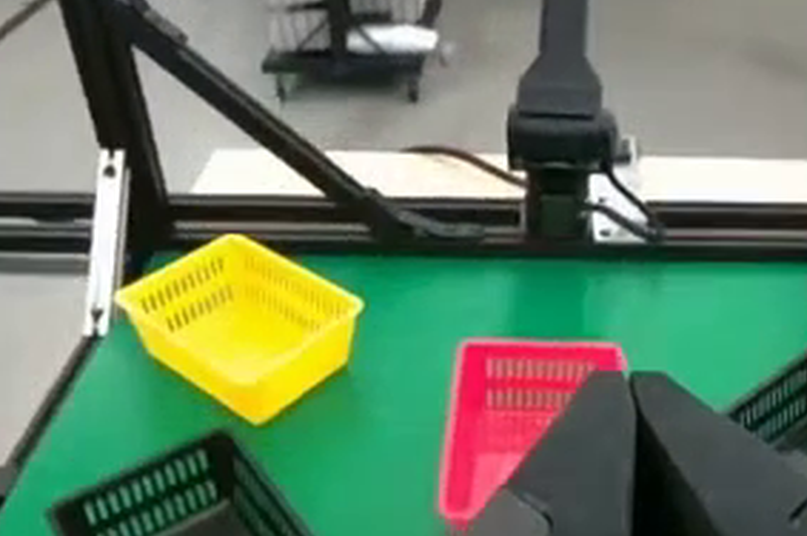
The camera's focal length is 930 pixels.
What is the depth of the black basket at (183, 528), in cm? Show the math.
Actual span ~ 13.2 cm
Opposite edges: (55, 509), (295, 515)
Span in the image = sqrt((295 - 55)**2 + (515 - 509)**2) = 240 px
Depth = focal length * actual span / span in the image = 930 * 13.2 / 240 = 51.1 cm
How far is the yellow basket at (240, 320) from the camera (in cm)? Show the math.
Actual span ~ 11.6 cm
Opposite edges: (193, 384), (280, 257)
Span in the image = sqrt((280 - 193)**2 + (384 - 257)**2) = 154 px
Depth = focal length * actual span / span in the image = 930 * 11.6 / 154 = 70.1 cm
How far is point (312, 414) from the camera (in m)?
0.640
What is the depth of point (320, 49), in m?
2.719
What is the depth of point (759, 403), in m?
0.591
